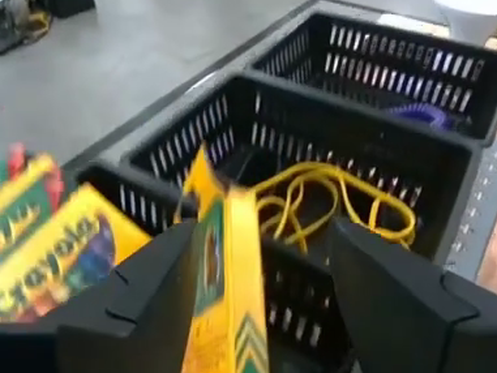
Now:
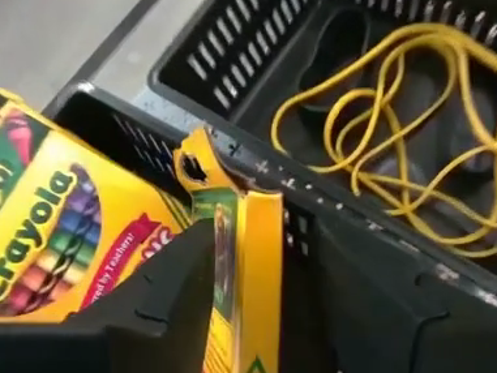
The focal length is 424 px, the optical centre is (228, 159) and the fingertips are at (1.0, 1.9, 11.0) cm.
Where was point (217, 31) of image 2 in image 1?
[172, 144]
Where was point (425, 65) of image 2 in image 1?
[318, 195]
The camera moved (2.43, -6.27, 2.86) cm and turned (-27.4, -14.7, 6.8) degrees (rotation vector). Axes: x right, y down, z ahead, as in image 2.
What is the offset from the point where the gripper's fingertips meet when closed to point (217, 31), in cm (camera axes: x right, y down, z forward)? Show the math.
In image 1: (172, 144)
Lens distortion: small
With the camera's turn undone = (172, 144) rotated by (27.4, 14.7, -6.8) degrees = (268, -79)
Shift in y = -79 − 31 = -110 px
Pixels from centre = -79 − 159 = -238 px
Depth = (focal length × move down − pixels from centre × move ahead) ÷ shift = (424 × (-6.27) − (-238) × 2.86) ÷ (-110) = (-2658.48 − (-680.68)) ÷ (-110) = -1977.8 ÷ (-110) = 18.0 cm
Right of the camera = (x − centre x) × depth ÷ focal length = (217 − 228) × 18.0 ÷ 424 = -0.5 cm
Down from the camera = (y − centre y) × depth ÷ focal length = (31 − 159) × 18.0 ÷ 424 = -5.4 cm
Offset = (right, down, depth) − fingertips = (-0.5, -5.4, 18.0) − (1.0, 1.9, 11.0) = (-1.5, -7.3, 7.0) cm
Is that point where the fingertips would close? no
